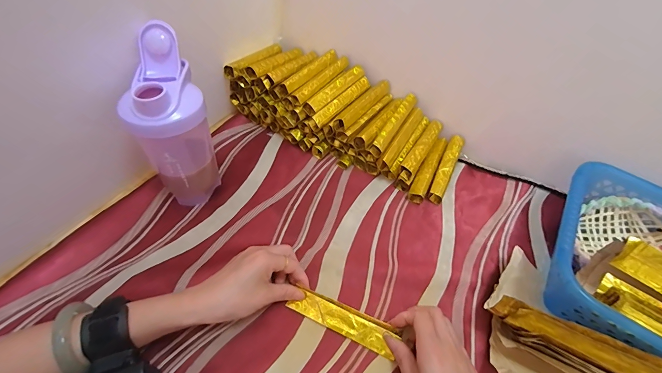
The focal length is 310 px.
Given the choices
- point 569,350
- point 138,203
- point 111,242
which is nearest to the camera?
point 569,350

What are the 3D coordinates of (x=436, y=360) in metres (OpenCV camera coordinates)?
(0.096, 0.158, 0.281)

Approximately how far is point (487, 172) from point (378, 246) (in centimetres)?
24.0

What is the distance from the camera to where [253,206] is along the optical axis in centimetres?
43.8

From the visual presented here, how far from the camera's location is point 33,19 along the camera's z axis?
0.241 meters

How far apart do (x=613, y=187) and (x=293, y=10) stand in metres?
0.557

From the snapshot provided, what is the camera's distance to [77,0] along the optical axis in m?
0.254

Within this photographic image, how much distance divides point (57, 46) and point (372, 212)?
0.385 m

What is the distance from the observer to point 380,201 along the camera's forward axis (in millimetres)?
463

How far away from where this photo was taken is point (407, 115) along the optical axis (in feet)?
1.636

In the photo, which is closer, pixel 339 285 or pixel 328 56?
pixel 339 285

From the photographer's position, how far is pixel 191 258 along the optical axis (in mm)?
378

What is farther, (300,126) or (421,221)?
(300,126)

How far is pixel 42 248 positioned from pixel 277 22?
47.2 cm

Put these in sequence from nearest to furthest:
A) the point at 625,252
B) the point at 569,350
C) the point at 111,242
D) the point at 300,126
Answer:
the point at 569,350, the point at 625,252, the point at 111,242, the point at 300,126

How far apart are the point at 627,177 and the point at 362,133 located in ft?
1.168

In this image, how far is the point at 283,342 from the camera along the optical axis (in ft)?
1.079

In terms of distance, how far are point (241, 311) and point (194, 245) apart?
5.09 inches

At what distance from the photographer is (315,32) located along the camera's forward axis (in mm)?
566

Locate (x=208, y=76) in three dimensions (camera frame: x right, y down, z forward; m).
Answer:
(-0.191, -0.172, 0.487)

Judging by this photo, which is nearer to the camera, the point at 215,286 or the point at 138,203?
the point at 215,286

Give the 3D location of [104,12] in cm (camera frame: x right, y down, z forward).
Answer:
(-20.7, -15.9, 28.4)

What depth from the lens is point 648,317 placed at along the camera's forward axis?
29.9 cm
